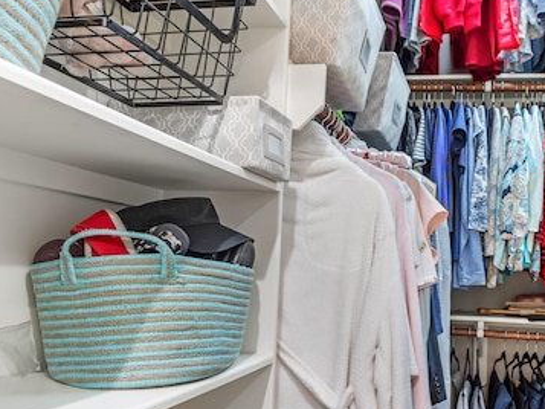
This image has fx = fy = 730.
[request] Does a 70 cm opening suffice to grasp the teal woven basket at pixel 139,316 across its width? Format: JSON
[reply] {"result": true}
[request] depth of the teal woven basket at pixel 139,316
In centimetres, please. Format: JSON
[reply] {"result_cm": 119}
